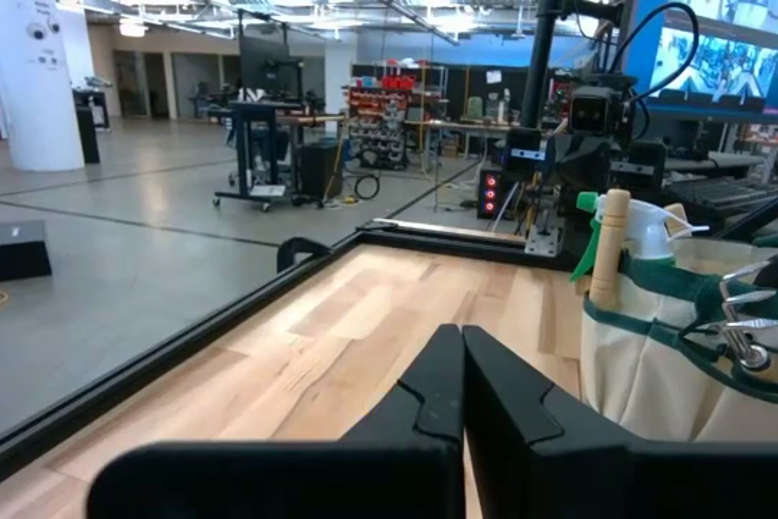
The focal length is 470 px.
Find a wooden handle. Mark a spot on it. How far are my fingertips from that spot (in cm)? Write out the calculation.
Where the fingertips would meet: pixel (462, 345), depth ≈ 11.0 cm
Wooden handle: pixel (614, 244), depth ≈ 32.4 cm
Forward = object depth − fingertip depth = 32.4 − 11.0 = 21.4 cm
Right of the fingertips ≈ 12.6 cm
Down from the fingertips ≈ -3.3 cm
Distance = √(forward² + right² + down²) = √(21.4² + 12.6² + (-3.3)²) = 25.1 cm
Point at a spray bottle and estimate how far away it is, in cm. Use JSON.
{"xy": [647, 231], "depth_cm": 31.9}
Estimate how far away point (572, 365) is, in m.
0.38
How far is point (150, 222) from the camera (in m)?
2.86
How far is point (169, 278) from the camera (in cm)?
225.2
